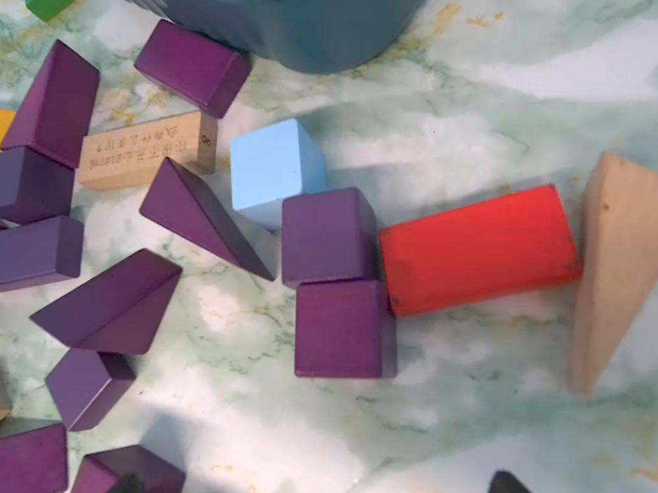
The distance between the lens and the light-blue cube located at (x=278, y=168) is 16.3 cm.
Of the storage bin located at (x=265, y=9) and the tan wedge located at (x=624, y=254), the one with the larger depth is the storage bin.
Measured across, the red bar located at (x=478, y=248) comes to 3.1 cm.
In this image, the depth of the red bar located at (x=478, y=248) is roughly 14.6 cm.
